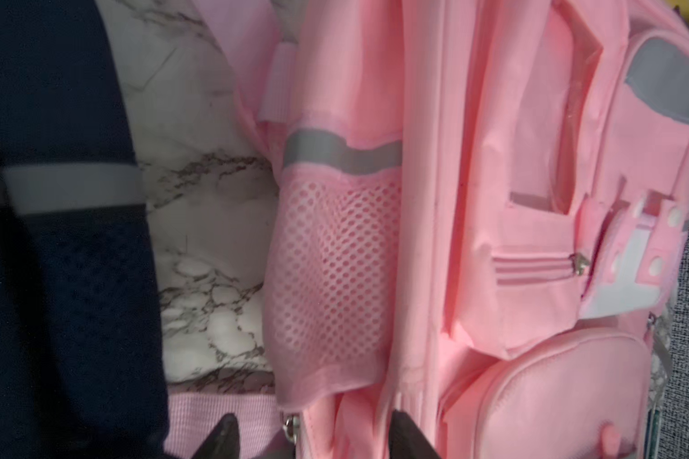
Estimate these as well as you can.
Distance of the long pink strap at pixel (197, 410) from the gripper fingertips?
Around 62 mm to the long pink strap at pixel (197, 410).
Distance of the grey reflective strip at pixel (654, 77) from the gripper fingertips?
Around 253 mm to the grey reflective strip at pixel (654, 77).
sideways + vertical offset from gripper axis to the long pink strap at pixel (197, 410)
To center the long pink strap at pixel (197, 410) on the tool axis, the gripper moves 47 mm to the left and 31 mm down.
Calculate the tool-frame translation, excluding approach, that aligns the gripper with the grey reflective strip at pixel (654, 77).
To line the gripper up with the grey reflective strip at pixel (654, 77) in its own frame, it should move 196 mm to the right and 93 mm up.
